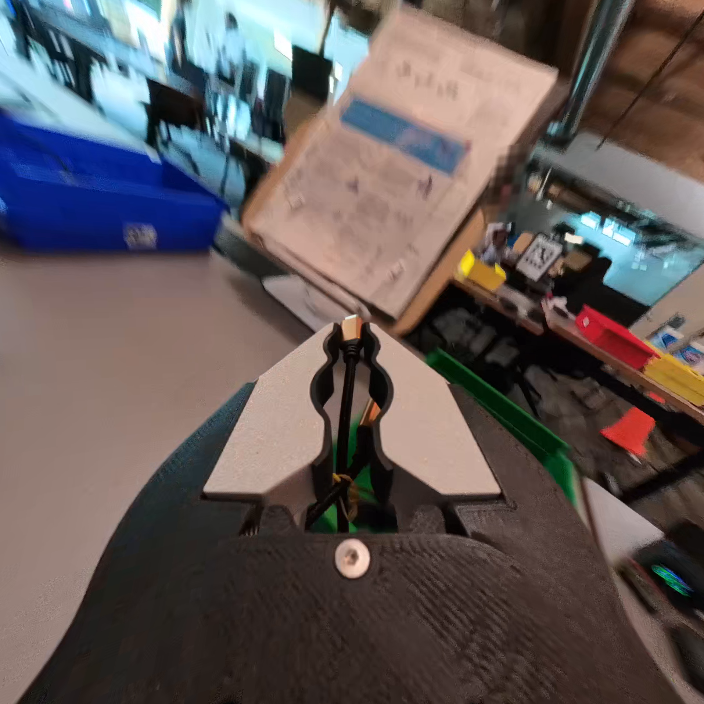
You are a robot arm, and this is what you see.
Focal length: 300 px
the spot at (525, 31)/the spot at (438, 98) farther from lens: spot at (525, 31)
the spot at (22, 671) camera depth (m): 0.15
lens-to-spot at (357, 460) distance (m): 0.12
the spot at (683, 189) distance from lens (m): 4.87
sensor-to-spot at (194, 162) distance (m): 3.59
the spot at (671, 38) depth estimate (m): 3.32
